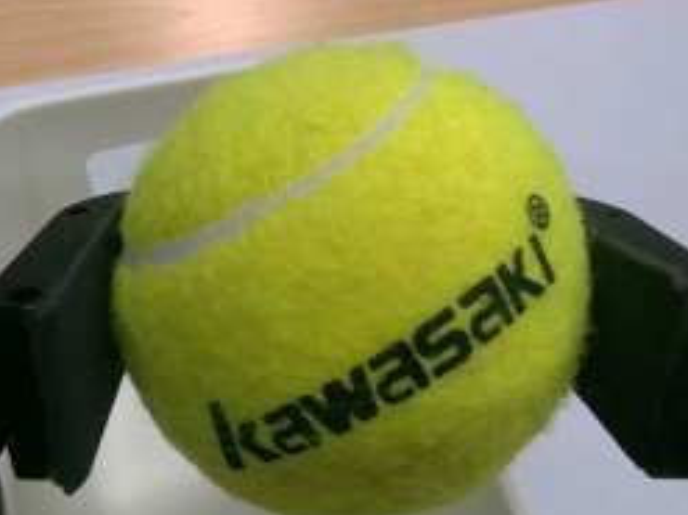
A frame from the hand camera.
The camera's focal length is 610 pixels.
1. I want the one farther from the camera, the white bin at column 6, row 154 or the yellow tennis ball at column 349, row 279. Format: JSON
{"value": "white bin"}
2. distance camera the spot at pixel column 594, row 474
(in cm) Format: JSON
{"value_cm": 22.2}
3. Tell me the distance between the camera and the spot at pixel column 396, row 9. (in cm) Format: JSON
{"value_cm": 37.8}
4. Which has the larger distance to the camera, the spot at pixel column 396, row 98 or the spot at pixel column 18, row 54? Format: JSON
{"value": "spot at pixel column 18, row 54"}
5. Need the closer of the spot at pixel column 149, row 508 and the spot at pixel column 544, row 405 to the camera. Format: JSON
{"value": "spot at pixel column 544, row 405"}
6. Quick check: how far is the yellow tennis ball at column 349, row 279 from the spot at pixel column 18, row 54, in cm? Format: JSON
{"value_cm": 33.3}
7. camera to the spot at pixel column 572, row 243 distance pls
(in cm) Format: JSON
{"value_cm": 6.8}
